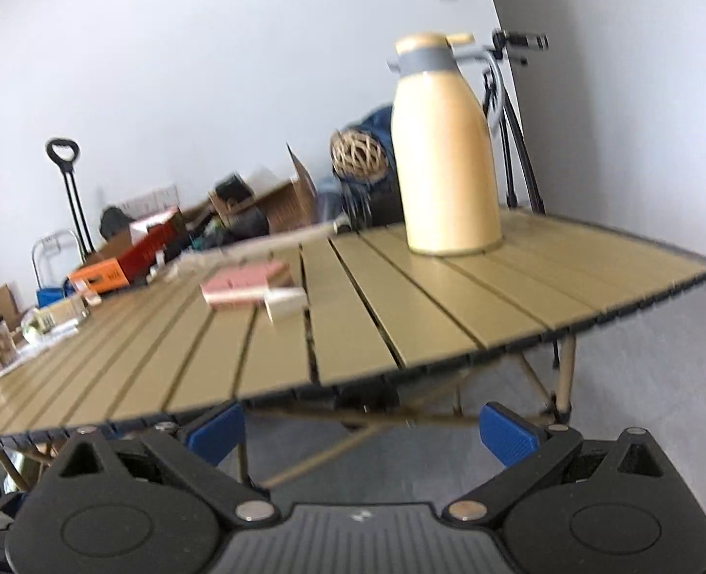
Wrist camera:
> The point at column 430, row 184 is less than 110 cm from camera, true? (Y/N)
Y
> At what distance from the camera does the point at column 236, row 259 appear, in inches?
29.4 in
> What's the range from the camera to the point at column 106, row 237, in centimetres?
109.9 cm
